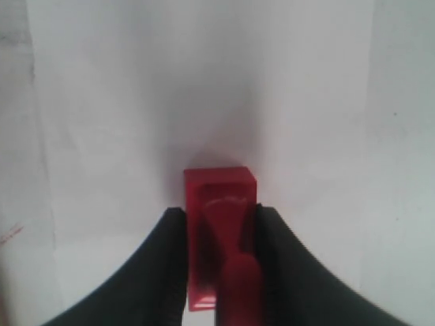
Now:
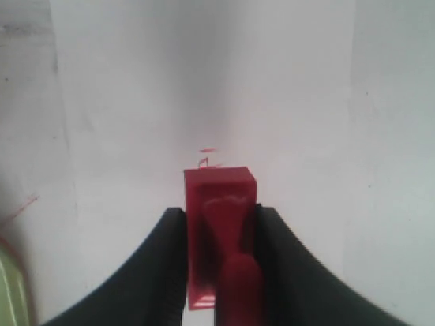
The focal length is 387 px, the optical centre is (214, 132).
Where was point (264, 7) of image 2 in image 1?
[275, 8]
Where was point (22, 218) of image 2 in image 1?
[3, 251]
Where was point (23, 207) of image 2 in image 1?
[5, 239]
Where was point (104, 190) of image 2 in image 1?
[95, 217]
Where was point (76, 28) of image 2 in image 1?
[61, 34]
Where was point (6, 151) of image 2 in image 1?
out of view
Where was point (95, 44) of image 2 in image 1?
[84, 52]
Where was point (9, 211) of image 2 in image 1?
out of view
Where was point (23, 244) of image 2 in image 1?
[2, 281]
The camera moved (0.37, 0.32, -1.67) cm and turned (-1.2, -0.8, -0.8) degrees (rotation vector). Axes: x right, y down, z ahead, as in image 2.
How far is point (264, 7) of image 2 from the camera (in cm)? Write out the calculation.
In image 1: (275, 8)
Lens distortion: small
Corrected for the turn = (275, 8) rotated by (1.2, 0.8, 0.8) degrees = (283, 0)
Parallax in x = 283 - 264 = 19 px
Pixels from centre = 283 - 214 = 69 px
Depth = (focal length × move right - pixels from centre × move ahead) / parallax = (387 × 0.37 - 69 × (-1.67)) / 19 = (143.19 - (-115.23)) / 19 = 258.42 / 19 = 13.6 cm
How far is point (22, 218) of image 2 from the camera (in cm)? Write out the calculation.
In image 1: (3, 251)
Lens distortion: small
Corrected for the turn = (3, 251) rotated by (1.2, 0.8, 0.8) degrees = (10, 238)
Parallax in y = 238 - 218 = 20 px
Pixels from centre = 238 - 132 = 106 px
Depth = (focal length × move down - pixels from centre × move ahead) / parallax = (387 × 0.32 - 106 × (-1.67)) / 20 = (123.84 - (-177.02)) / 20 = 300.86 / 20 = 15.0 cm
